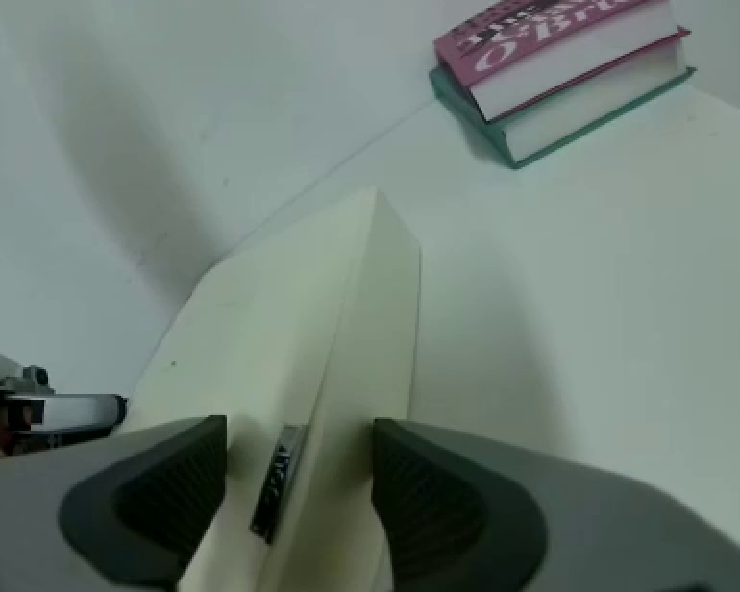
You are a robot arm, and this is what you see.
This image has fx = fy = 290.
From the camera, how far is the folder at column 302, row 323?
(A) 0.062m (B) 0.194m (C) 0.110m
C
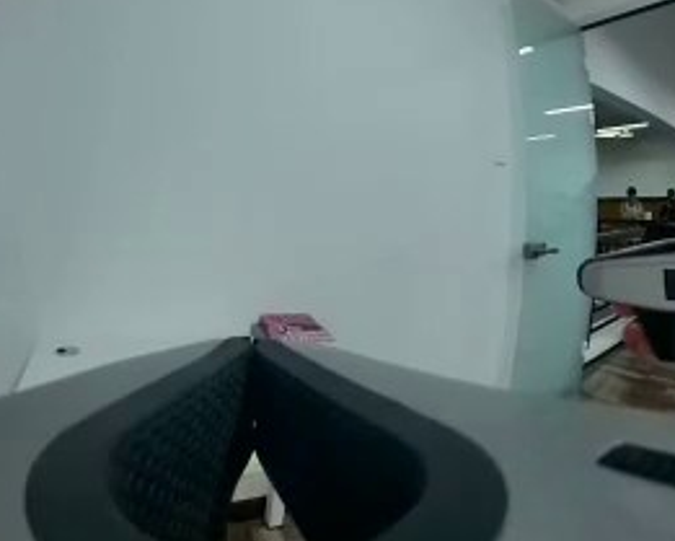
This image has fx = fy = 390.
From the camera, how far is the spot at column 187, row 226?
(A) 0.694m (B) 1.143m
B
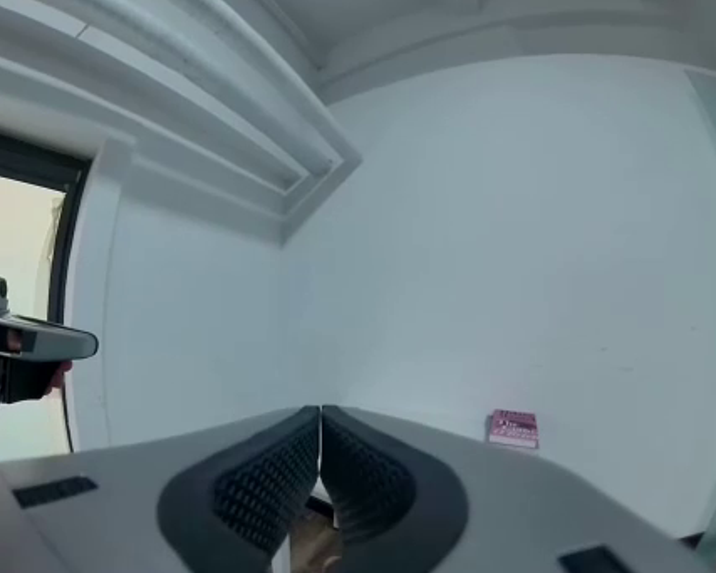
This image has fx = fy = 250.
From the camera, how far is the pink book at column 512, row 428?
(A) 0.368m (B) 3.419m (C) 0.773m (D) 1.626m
C
